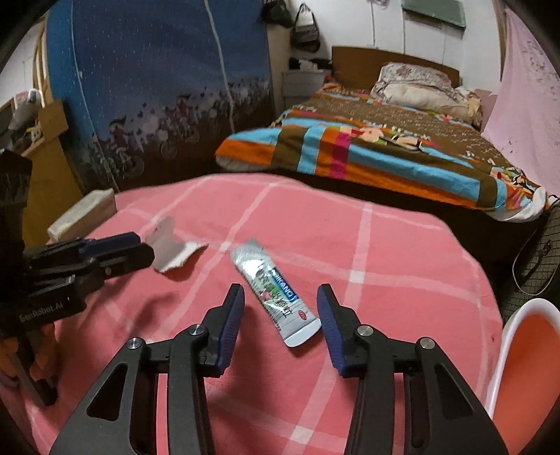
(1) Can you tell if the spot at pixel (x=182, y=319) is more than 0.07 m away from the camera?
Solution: Yes.
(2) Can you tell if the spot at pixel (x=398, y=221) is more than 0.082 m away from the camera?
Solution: Yes.
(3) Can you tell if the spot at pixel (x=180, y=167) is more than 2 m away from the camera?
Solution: No.
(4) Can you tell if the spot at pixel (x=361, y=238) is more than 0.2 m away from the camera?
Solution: No.
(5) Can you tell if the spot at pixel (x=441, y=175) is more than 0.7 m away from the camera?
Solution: No.
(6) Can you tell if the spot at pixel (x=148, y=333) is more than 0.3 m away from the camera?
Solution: No.
